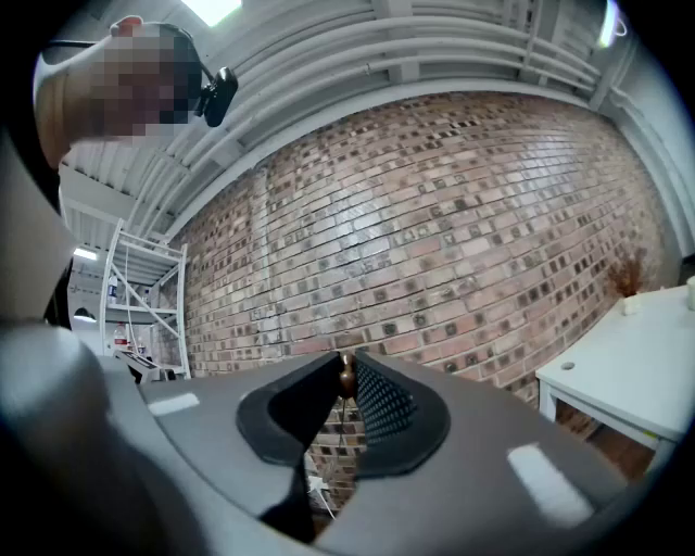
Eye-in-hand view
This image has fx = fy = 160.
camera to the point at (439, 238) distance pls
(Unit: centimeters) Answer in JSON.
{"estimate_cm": 55.5}
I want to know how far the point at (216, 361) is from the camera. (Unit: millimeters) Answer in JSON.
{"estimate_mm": 755}
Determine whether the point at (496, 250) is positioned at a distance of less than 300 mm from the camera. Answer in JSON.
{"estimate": false}
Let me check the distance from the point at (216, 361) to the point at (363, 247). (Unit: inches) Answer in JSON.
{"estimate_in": 41.7}
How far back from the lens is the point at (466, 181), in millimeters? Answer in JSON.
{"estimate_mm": 559}
